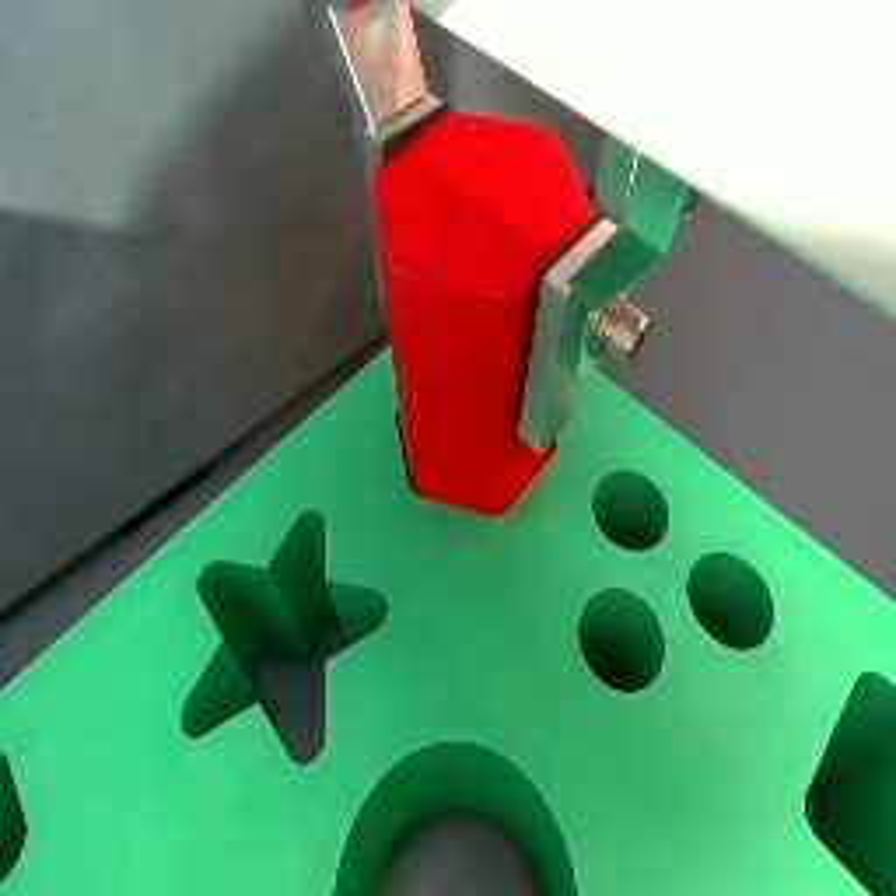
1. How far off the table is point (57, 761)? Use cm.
Approx. 4.9 centimetres.
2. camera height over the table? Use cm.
Approx. 18.5 centimetres.
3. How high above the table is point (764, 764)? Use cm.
Approx. 5.0 centimetres.
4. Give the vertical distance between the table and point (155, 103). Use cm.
Approx. 8.9 centimetres.
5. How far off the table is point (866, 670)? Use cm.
Approx. 4.9 centimetres.
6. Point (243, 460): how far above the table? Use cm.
Approx. 0.0 centimetres.
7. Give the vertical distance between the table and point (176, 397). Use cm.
Approx. 2.4 centimetres.
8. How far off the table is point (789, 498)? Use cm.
Approx. 0.0 centimetres.
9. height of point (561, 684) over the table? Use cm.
Approx. 5.0 centimetres.
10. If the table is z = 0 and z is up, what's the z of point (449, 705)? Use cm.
Approx. 5.0 centimetres.
